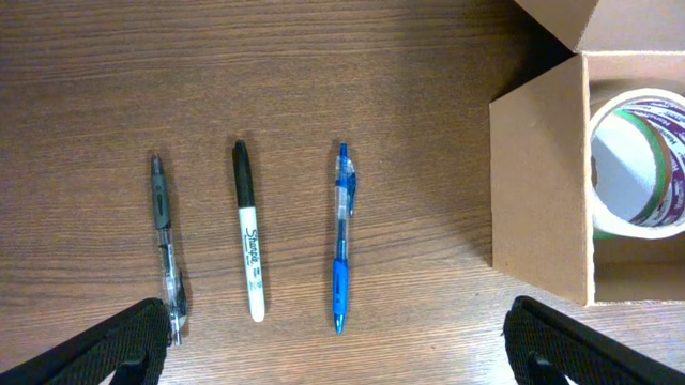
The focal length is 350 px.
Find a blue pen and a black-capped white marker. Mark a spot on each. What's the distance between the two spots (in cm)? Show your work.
Blue pen: at (341, 235), depth ≈ 26.6 cm
Black-capped white marker: at (248, 231), depth ≈ 25.7 cm
Difference across the image ≈ 6.9 cm
Depth difference = 26.6 - 25.7 = 0.9 cm
Distance = sqrt(difference across the image^2 + depth difference^2) = sqrt(6.9^2 + 0.9^2) = 7.0 cm
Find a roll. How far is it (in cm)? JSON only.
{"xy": [642, 160], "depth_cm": 23.8}
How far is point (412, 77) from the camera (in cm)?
27.7
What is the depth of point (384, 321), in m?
0.271
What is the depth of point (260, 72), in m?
0.271
